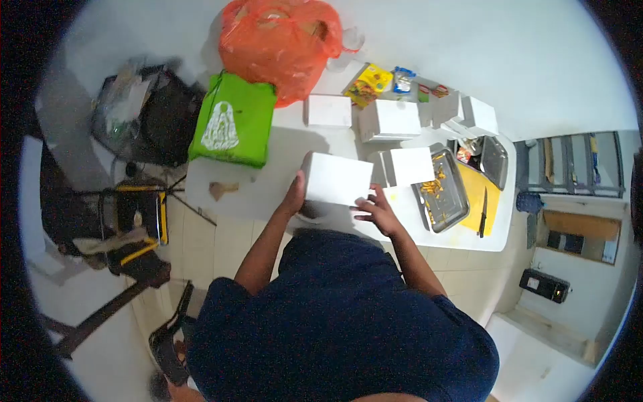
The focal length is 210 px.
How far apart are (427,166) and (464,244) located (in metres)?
0.492

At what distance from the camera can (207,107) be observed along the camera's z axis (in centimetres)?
52.7

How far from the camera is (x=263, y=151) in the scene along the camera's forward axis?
0.646 m

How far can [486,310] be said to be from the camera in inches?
76.78

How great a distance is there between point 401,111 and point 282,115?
44.9cm

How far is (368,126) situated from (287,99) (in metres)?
0.312

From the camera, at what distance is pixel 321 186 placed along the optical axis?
518 millimetres

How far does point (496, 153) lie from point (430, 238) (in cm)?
72.5

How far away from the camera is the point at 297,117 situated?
731 mm

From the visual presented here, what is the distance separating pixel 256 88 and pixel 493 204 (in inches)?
51.16

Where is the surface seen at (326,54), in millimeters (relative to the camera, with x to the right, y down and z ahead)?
(-22, -430, 498)

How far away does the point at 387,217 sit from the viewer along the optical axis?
1.690ft

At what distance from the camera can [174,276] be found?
4.307 feet

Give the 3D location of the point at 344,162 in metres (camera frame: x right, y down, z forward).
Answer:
(0.029, -0.098, 0.524)

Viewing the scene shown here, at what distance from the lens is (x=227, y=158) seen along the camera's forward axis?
591 mm

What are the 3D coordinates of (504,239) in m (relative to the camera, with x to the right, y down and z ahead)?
(1.116, 0.259, 0.980)

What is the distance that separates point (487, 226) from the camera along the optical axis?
3.022 ft

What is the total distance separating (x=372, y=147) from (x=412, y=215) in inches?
12.72
